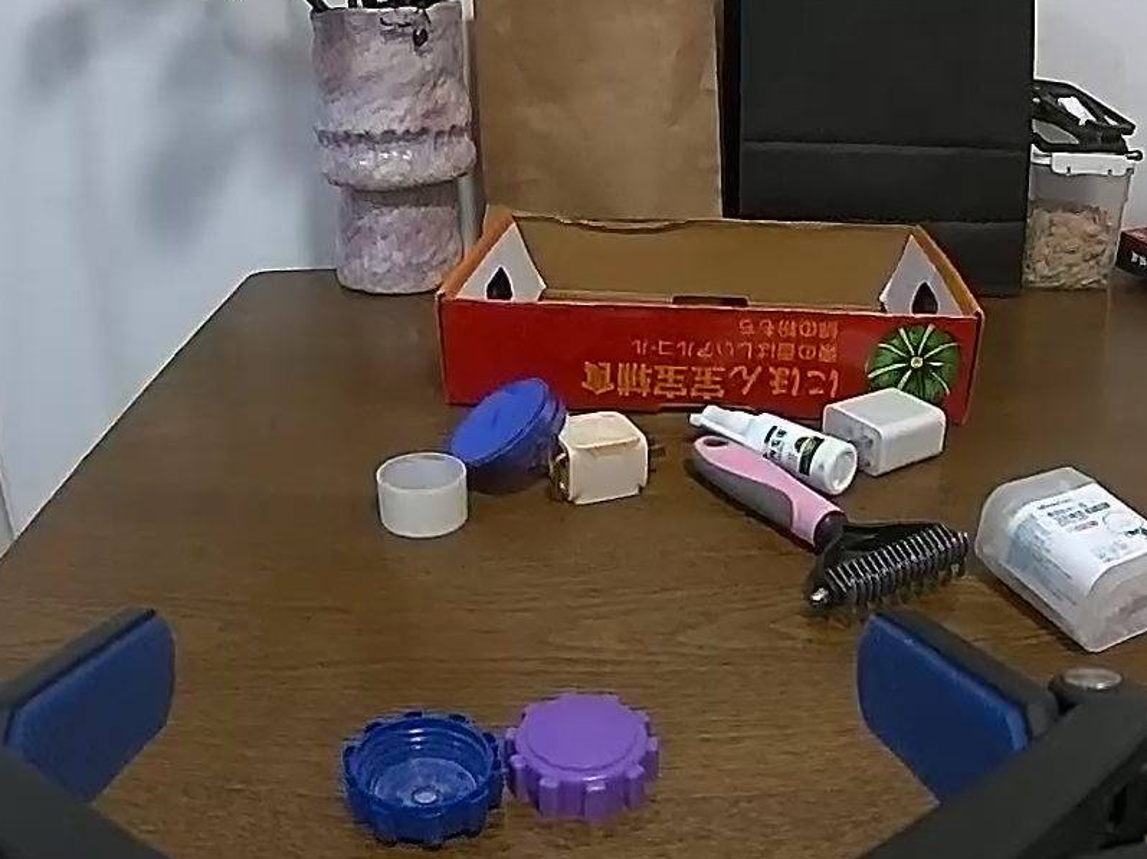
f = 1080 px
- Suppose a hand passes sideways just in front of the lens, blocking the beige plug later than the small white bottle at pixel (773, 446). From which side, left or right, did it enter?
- Right
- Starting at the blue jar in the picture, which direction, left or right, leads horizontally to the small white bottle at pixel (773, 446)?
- Right
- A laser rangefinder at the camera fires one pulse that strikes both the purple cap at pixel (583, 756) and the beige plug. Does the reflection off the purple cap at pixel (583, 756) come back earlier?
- Yes
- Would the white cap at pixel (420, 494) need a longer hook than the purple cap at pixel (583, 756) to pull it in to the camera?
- Yes
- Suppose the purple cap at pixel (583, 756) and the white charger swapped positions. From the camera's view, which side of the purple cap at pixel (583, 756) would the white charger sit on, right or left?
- Left
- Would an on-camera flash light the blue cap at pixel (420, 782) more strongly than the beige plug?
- Yes
